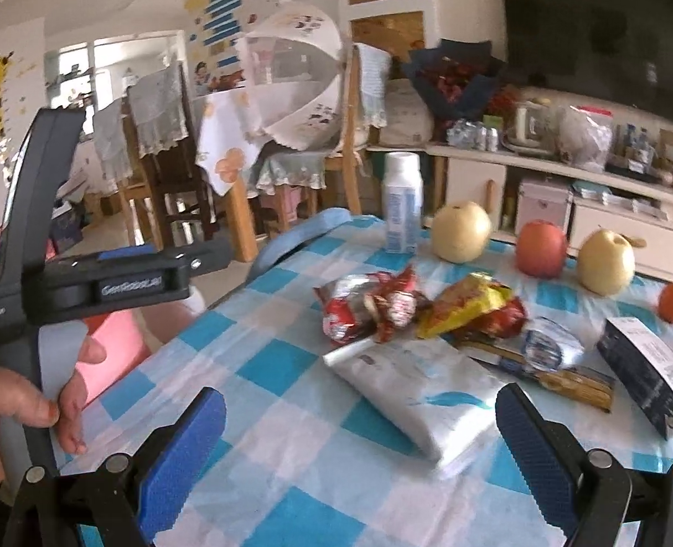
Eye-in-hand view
### Pixel (x=148, y=130) closer than the yellow snack bag at (x=466, y=305)? True or false? Answer 'None' if you can't see it.
false

### what depth is the dark box at (x=649, y=372) at
A rough figure will do. Reply in plain English. Answer 'None' if you can't see it.
The dark box at (x=649, y=372) has a depth from the camera of 180 mm.

### Which one is more in the foreground, pixel (x=238, y=223) or pixel (x=114, y=218)? Reply in plain English.
In the depth comparison of pixel (x=238, y=223) and pixel (x=114, y=218), the closer one is pixel (x=238, y=223).

### Estimate the distance between the camera and pixel (x=273, y=17). A rough figure will do. Reply in plain English.
From where the picture was taken, pixel (x=273, y=17) is about 1073 mm away.

### I'm trying to tell which is farther from the camera, the white packet at (x=417, y=388) or pixel (x=123, y=340). Reply in plain English. Answer 'None' if you can't see it.
Comparing pixel (x=123, y=340) and the white packet at (x=417, y=388), the more distant object is pixel (x=123, y=340).

